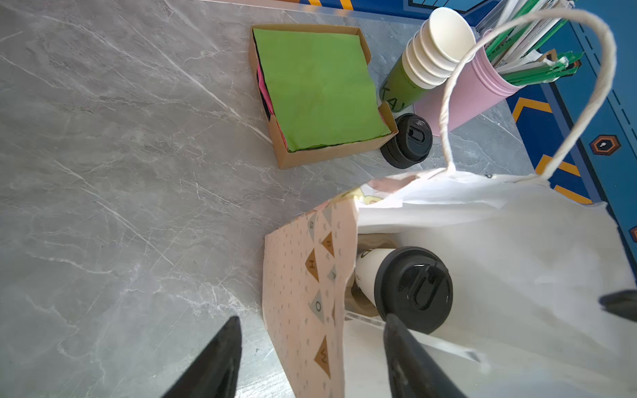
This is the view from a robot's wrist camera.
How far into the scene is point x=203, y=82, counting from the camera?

Roughly 36.7 cm from the viewpoint.

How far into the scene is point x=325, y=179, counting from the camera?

Roughly 39.9 cm from the viewpoint.

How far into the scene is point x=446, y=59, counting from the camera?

Roughly 34.1 cm from the viewpoint.

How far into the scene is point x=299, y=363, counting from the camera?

Roughly 14.8 cm from the viewpoint.

